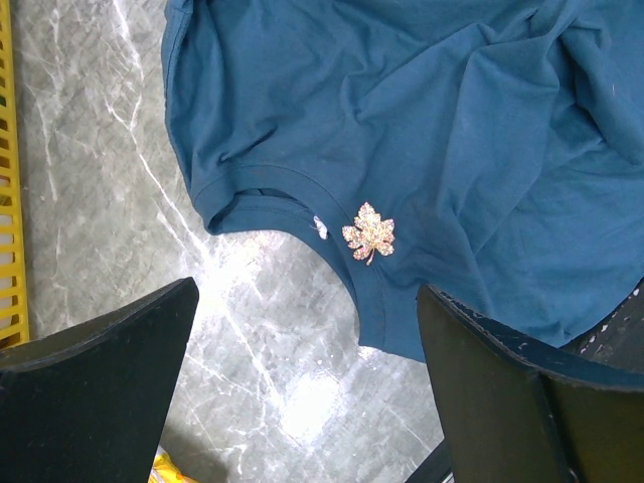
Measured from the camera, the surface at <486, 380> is 0.09 m away.
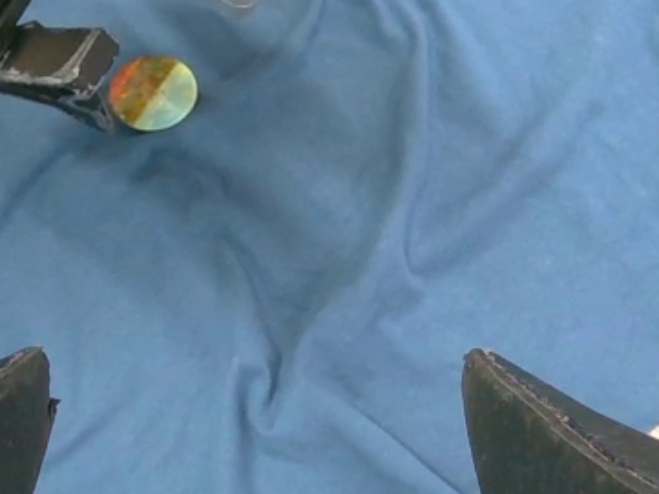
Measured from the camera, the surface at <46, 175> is 0.34 m away.
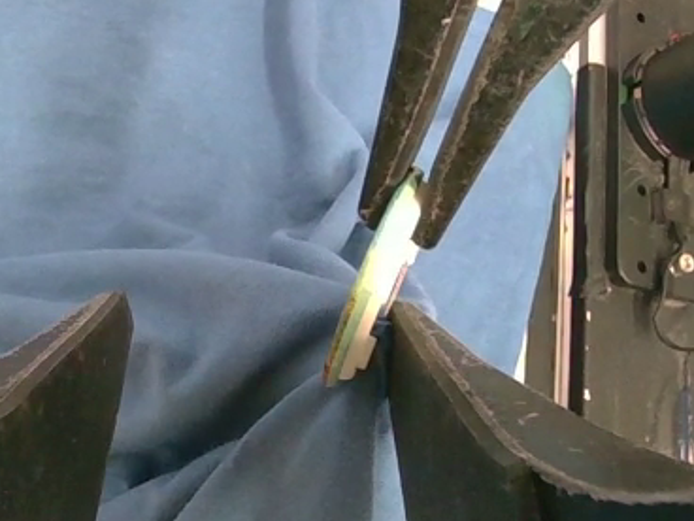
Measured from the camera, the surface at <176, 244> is 0.28 m away.
